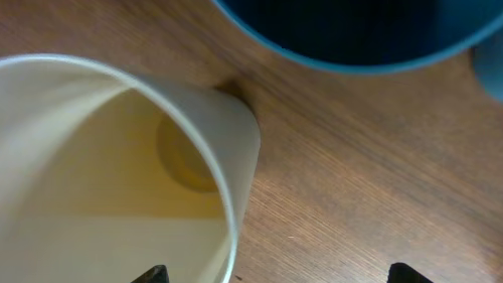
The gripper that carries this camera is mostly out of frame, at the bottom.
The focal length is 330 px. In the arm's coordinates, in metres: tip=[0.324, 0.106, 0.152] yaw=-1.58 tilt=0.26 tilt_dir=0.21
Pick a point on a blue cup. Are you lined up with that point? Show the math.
Blue cup: pixel (354, 28)
Going straight down, the gripper lands at: (293, 167)
Gap right in the picture ≈ 0.041 m
Gap up in the picture ≈ 0.100 m
Picture right, in the arm's axes = (cos(yaw), sin(yaw)) = (cos(-1.58), sin(-1.58)) = (-0.009, -1.000)
Picture up, in the arm's axes = (-sin(yaw), cos(yaw)) = (1.000, -0.009)
Move = gap right × picture right + gap up × picture up = 0.041 × (-0.009, -1.000) + 0.100 × (1.000, -0.009) = (0.100, -0.042) m
Goal = tip + move = (0.324, 0.106) + (0.100, -0.042) = (0.424, 0.064) m
Distance to move = √(0.100² + (-0.042)²) = 0.108 m
Lined up (within 0.02 m)? 0.108 ≥ 0.02, so no
